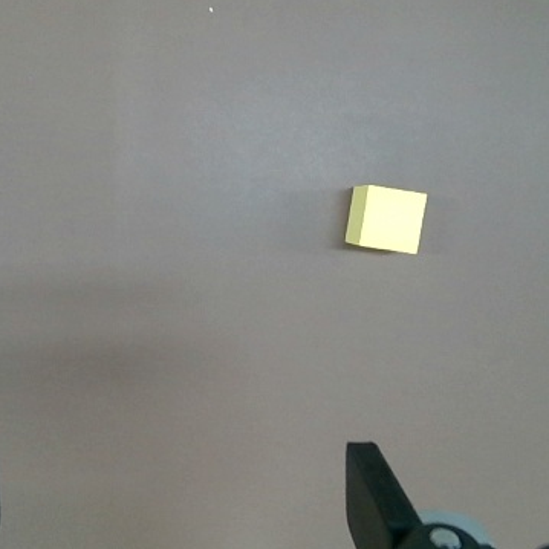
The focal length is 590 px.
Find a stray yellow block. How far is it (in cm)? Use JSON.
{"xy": [386, 214], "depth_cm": 59.0}
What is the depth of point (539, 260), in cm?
65.7
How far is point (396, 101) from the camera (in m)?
0.64
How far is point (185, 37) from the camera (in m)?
0.63
